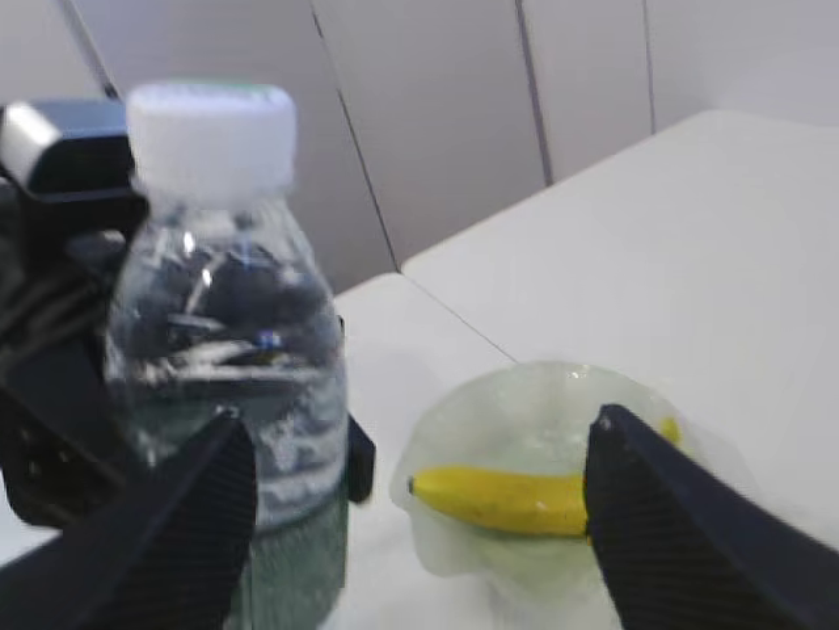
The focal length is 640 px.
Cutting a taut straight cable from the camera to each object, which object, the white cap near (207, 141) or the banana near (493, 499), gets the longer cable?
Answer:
the banana
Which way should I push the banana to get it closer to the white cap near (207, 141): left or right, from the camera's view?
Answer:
left
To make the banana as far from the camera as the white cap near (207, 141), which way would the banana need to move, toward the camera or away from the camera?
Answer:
toward the camera
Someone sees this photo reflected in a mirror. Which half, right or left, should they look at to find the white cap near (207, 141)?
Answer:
right
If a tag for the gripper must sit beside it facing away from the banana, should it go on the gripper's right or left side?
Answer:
left
